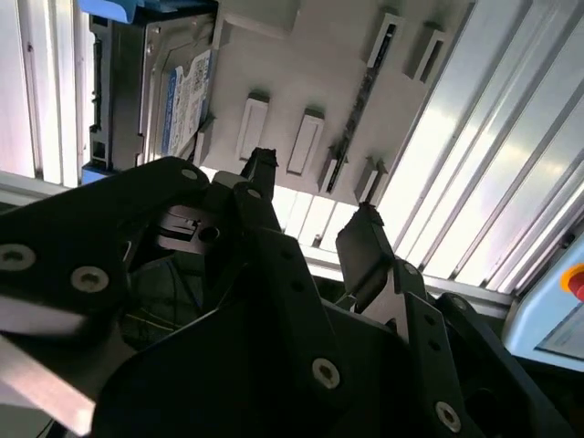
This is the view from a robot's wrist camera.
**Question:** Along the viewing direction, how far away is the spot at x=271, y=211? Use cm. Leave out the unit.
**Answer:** 10.8

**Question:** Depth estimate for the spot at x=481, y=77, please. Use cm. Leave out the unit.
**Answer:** 28.9

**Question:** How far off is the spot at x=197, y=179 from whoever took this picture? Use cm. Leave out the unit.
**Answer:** 10.6

